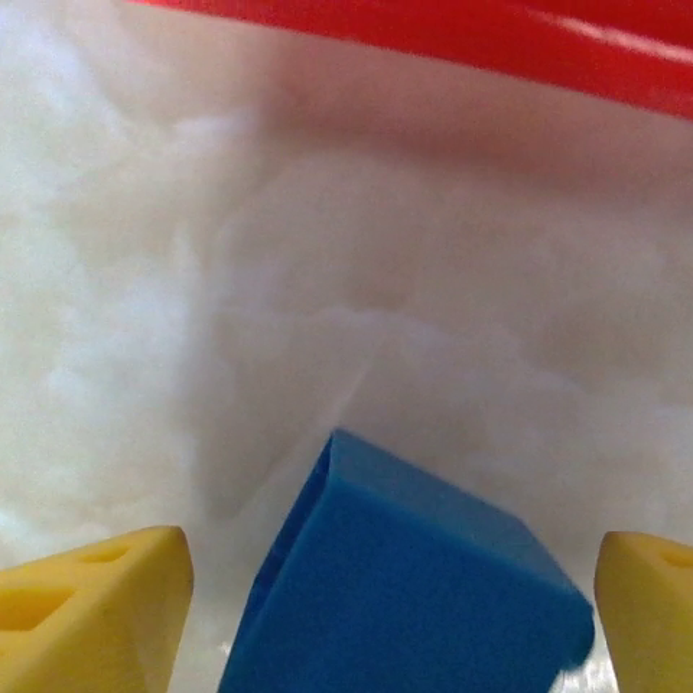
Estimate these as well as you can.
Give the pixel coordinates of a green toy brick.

green toy brick not found

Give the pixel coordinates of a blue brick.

[413, 576]

